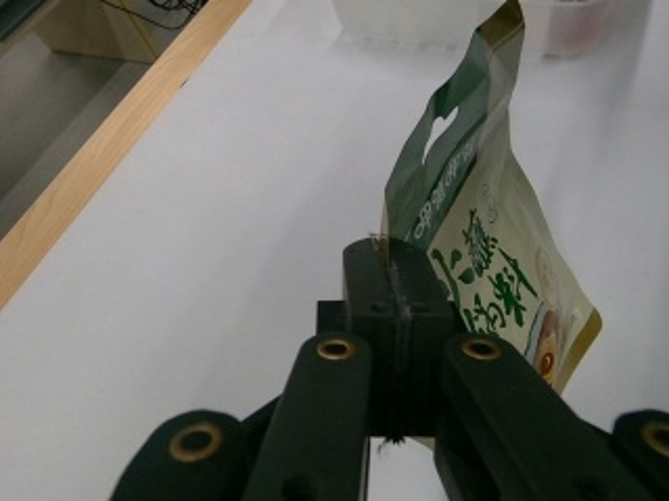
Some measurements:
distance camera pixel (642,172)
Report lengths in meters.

0.276

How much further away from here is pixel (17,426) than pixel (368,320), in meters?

0.205

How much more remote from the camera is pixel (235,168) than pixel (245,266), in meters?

0.049

